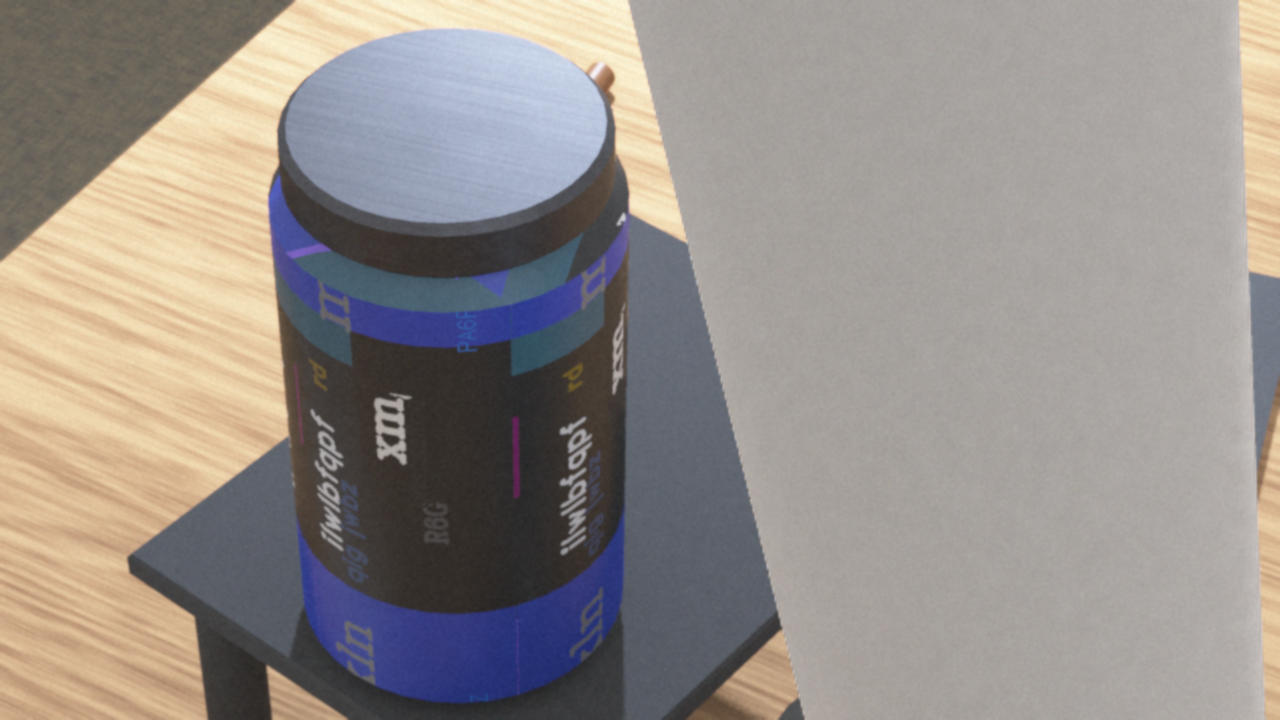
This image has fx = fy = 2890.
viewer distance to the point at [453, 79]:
0.634 m.
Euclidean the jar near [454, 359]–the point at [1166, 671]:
0.206 m.
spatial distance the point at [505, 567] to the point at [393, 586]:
0.027 m.
